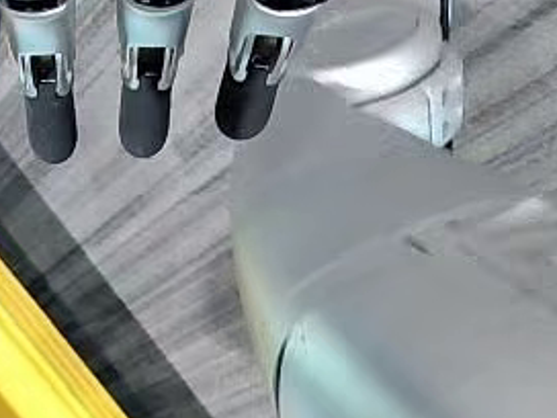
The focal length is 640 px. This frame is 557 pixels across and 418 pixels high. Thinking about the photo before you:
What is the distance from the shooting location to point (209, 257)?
2.470 feet

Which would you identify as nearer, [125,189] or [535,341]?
[535,341]

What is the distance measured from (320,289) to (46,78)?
110 millimetres

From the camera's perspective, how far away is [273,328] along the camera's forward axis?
220mm

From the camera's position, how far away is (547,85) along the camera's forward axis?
0.61 meters

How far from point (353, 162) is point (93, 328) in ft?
2.18

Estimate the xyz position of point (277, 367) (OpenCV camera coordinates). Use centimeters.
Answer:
(0.0, 5.3, 21.7)

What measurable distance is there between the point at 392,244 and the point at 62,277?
685 millimetres

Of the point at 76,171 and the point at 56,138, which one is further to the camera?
the point at 76,171

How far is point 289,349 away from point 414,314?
4.0cm

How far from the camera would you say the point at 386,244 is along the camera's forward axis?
0.737 feet

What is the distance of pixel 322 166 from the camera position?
0.892 feet

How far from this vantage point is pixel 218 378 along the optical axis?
0.82 meters

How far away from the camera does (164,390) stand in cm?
84.8

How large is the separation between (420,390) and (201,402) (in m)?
0.71

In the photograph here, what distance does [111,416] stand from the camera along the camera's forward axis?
658 millimetres

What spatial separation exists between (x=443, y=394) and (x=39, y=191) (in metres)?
0.70

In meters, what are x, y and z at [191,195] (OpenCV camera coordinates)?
(-0.097, -0.016, 0.729)

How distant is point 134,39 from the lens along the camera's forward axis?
0.16 m

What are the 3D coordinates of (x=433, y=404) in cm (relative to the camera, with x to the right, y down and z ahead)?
(3.7, 4.9, 17.2)
